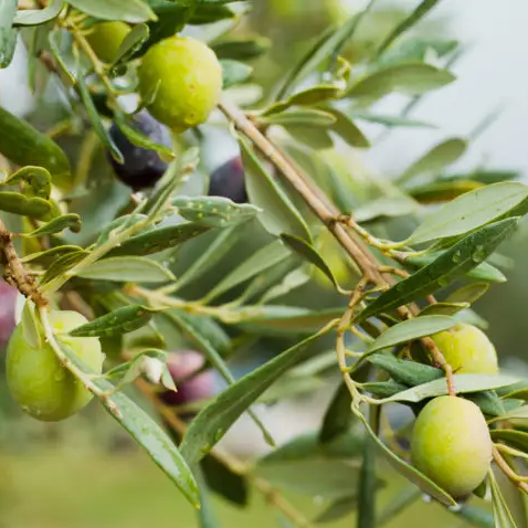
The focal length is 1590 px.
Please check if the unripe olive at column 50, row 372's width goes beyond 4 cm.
nope

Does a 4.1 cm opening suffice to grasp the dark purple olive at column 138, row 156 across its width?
yep

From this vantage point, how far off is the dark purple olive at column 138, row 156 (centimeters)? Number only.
37.4

